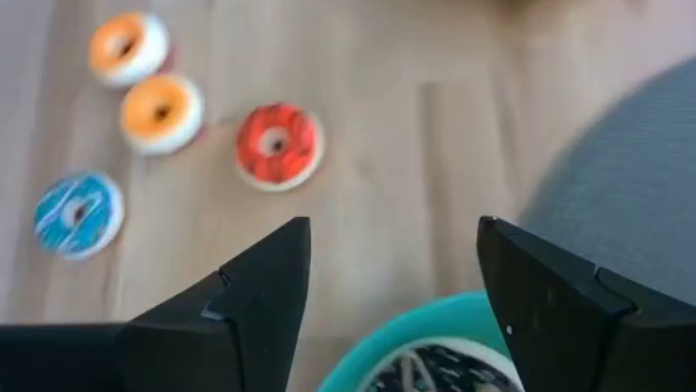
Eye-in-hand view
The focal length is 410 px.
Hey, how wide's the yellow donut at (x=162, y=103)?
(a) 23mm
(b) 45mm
b
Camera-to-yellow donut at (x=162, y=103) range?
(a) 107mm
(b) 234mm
b
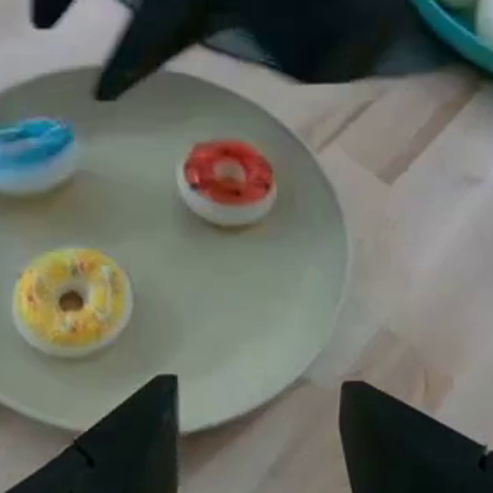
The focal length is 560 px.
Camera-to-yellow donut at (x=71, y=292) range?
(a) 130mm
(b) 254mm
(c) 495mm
b
